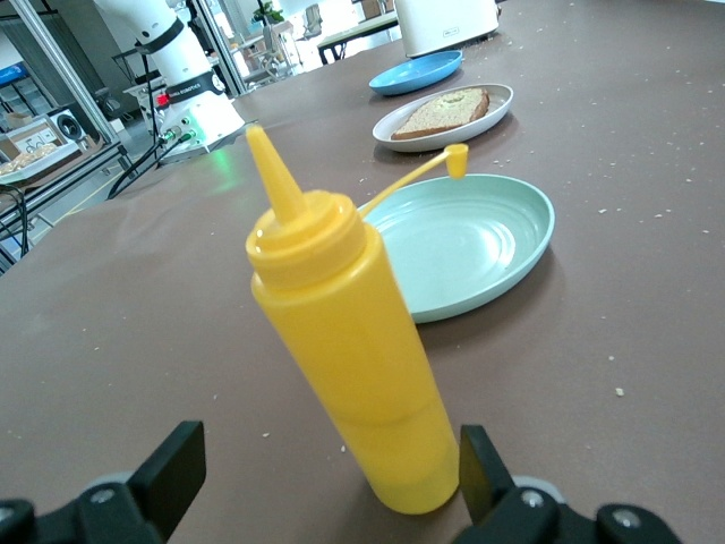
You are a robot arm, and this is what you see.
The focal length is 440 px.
<question>How wide is the yellow squeeze bottle from the gripper's point of view (inches)?</question>
<answer>roughly 1.7 inches</answer>
<question>Which is closer to where the photo was taken from, the yellow squeeze bottle or the mint green plate?</question>
<answer>The yellow squeeze bottle is closer.</answer>
<question>What's the distance between the mint green plate at [465, 238] and the yellow squeeze bottle at [325, 289] (inches)?</question>
<answer>It comes to 10.3 inches.</answer>
